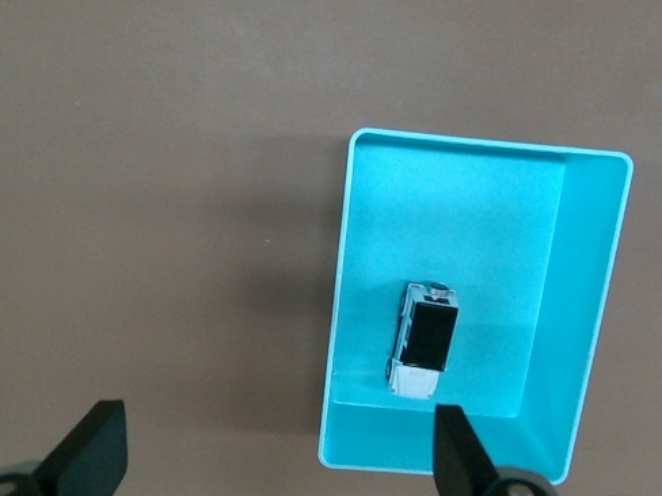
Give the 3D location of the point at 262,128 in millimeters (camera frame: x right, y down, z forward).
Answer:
(-70, -122, 529)

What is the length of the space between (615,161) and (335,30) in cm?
28.5

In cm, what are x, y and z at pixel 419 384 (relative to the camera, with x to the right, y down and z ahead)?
(9.2, 14.2, 55.6)

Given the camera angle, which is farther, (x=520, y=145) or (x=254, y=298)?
(x=254, y=298)

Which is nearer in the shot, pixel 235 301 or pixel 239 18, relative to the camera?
pixel 239 18

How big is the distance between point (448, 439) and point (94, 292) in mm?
521

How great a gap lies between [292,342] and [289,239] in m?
0.117

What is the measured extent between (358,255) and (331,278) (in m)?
0.039

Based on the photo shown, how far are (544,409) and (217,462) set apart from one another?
0.368 meters

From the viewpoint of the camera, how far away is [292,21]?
0.506m

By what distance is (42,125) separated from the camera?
52.4 centimetres

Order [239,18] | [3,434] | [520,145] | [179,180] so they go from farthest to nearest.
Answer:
1. [3,434]
2. [179,180]
3. [239,18]
4. [520,145]

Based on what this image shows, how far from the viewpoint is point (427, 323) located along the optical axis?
524 millimetres

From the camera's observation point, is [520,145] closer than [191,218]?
Yes

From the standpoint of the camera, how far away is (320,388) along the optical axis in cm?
59.7

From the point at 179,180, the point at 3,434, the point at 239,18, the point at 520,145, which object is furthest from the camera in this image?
the point at 3,434

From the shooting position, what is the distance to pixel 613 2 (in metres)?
0.507

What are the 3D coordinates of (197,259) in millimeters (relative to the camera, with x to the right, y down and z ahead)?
(-143, 12, 560)

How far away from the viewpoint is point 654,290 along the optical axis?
0.576 meters

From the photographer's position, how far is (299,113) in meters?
0.526

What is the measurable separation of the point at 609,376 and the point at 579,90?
31.8cm

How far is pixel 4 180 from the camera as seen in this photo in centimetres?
53.7

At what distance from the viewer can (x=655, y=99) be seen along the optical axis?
52.9cm
